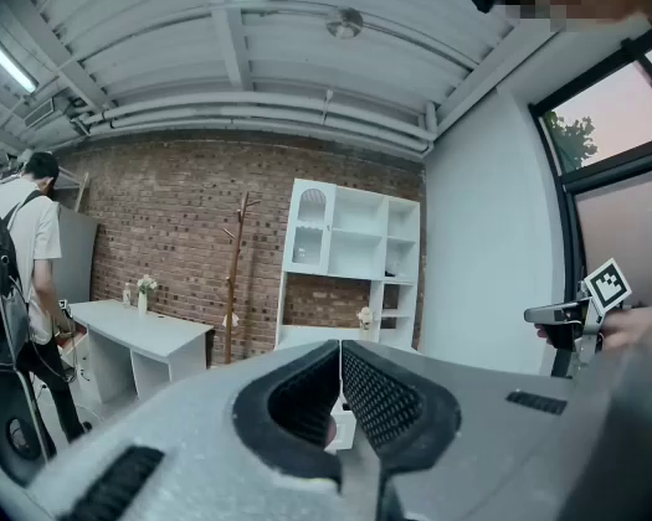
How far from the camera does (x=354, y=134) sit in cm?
145.4

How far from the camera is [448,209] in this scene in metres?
1.42

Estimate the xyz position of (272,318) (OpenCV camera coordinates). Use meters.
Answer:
(-0.426, 0.463, 1.453)

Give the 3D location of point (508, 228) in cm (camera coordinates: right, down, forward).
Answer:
(116.3, -18.6, 88.7)

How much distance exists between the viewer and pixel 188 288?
1.36 metres

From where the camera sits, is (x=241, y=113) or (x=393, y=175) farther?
(x=393, y=175)

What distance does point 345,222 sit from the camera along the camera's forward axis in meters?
1.50

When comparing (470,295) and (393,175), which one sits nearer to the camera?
(470,295)

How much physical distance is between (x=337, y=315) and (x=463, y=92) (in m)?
2.16

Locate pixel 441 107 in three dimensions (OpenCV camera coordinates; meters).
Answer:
(1.067, -1.421, 1.241)

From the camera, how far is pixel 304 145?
155.4cm

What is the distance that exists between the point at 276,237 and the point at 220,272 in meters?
0.53

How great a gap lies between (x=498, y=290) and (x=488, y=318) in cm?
19.9

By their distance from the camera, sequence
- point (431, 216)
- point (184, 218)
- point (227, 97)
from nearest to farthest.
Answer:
point (227, 97), point (184, 218), point (431, 216)

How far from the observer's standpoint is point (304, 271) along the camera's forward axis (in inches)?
46.74

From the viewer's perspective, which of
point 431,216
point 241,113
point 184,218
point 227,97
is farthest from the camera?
point 431,216

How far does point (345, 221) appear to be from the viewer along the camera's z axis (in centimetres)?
149.6

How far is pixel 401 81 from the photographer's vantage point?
1.11 metres

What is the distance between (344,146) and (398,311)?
1.57 m

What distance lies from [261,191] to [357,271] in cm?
103.4

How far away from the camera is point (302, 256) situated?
1.20 metres

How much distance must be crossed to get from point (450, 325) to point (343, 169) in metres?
1.64

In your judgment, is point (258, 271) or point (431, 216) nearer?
point (258, 271)
